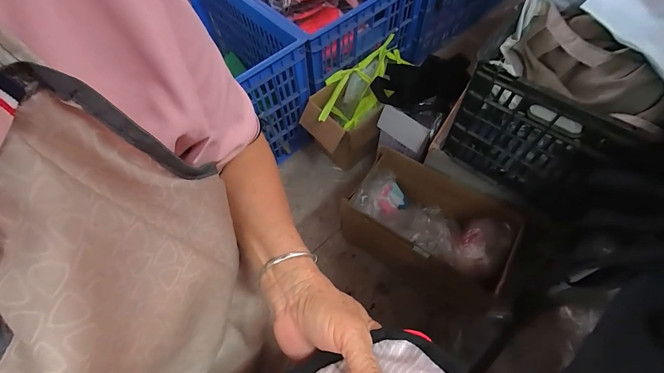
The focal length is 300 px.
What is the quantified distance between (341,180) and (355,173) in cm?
7.3

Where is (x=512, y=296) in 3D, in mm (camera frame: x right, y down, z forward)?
(475, 289, 795)

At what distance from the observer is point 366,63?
46.75 inches

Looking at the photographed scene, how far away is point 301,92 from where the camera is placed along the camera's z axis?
1.089m

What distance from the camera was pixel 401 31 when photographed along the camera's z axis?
50.24 inches

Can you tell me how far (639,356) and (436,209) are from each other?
2.366ft

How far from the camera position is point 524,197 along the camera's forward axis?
73.2 centimetres

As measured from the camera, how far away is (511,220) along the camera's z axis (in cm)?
82.4

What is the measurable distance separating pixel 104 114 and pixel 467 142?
0.711m

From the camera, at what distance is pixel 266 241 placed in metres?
0.281

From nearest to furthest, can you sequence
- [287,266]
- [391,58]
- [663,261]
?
[287,266] < [663,261] < [391,58]

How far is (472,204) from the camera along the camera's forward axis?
0.886 m

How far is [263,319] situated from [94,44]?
0.919ft

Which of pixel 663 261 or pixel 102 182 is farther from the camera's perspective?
pixel 663 261

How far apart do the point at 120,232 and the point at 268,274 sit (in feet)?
0.463

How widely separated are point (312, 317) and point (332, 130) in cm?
89.3

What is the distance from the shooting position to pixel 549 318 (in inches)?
28.70

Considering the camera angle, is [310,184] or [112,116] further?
[310,184]

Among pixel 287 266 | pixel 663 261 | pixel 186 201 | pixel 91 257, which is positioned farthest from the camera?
pixel 663 261

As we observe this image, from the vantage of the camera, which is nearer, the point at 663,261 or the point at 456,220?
the point at 663,261

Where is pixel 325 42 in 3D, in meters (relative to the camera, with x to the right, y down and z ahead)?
(-0.022, -0.487, 1.023)

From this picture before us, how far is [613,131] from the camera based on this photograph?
48.4 centimetres

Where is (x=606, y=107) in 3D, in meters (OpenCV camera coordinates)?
(0.473, -0.136, 0.520)
